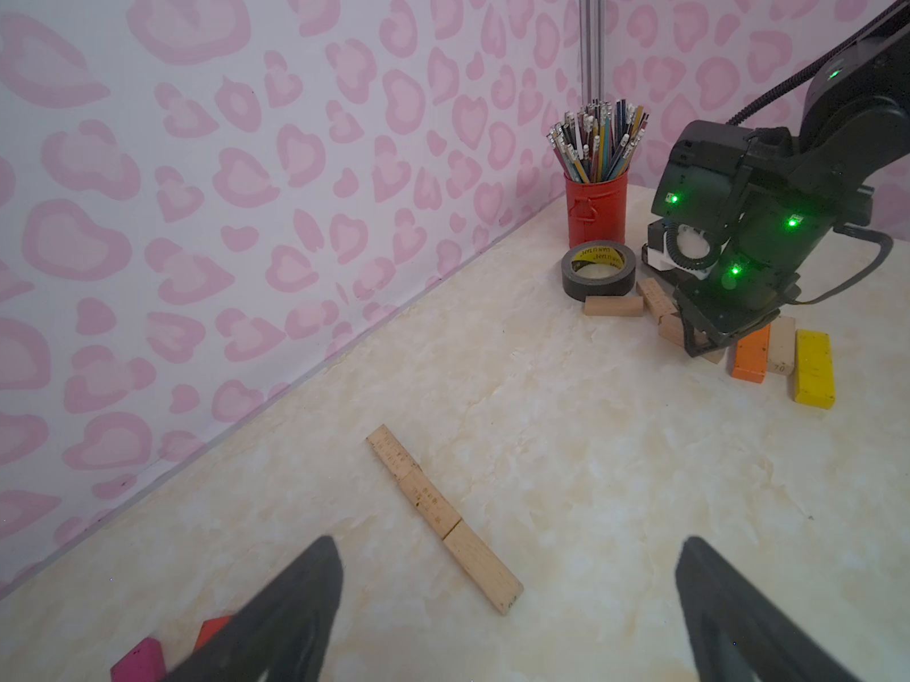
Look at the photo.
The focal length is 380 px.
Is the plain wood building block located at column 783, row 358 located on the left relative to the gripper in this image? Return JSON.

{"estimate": false}

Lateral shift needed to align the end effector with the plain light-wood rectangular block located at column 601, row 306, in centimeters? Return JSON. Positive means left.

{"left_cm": -12.4}

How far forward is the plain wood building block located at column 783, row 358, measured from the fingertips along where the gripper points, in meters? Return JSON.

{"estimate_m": 0.289}

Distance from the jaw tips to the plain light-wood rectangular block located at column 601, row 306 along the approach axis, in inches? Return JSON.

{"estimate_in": 16.1}

